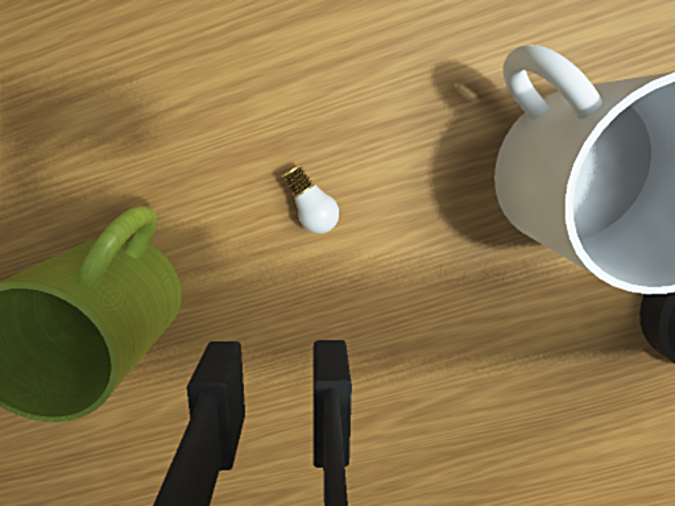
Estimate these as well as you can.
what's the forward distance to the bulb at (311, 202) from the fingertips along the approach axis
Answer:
That'd be 12.8 cm.
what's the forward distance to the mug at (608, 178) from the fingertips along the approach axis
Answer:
That'd be 13.6 cm.
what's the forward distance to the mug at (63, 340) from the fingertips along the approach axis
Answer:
That'd be 12.8 cm.
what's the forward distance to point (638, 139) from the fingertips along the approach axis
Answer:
That'd be 13.5 cm.
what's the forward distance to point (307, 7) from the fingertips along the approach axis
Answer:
That'd be 14.8 cm.
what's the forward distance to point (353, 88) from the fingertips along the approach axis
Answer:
That'd be 14.7 cm.
